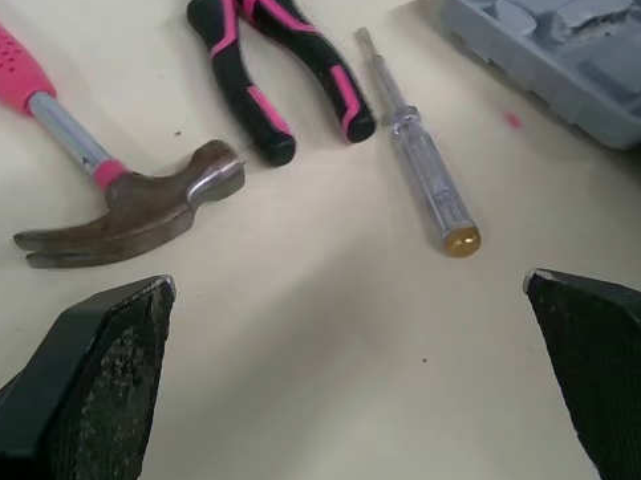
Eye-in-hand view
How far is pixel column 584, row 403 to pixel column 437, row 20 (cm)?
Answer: 21.0 centimeters.
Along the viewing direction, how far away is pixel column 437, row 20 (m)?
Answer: 0.250 meters.
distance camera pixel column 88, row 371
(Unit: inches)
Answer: 2.5 inches.
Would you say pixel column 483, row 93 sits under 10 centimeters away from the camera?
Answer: No.
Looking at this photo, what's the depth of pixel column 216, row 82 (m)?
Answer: 0.199 meters.
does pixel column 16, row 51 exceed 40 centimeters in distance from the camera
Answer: No.
